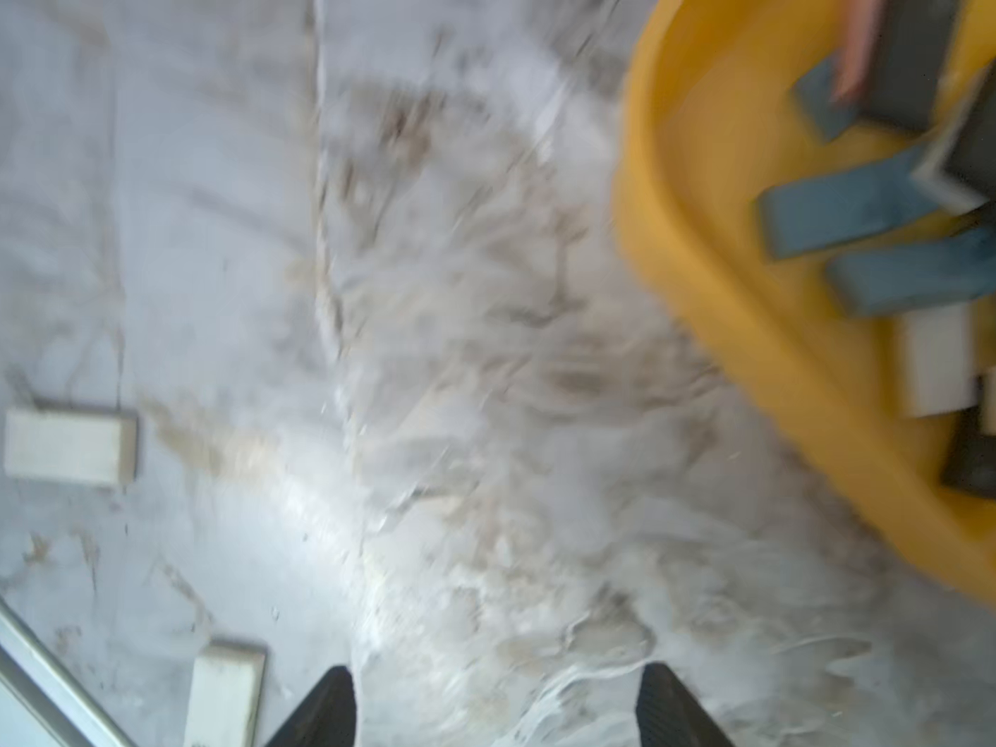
Horizontally in the image, is the black eraser near (915, 30) on the left or the right of the small white rectangular rubber eraser near (79, 448)? Answer: Right.
Is the width of the small white rectangular rubber eraser near (79, 448) under 13 mm? Yes or no? Answer: No.
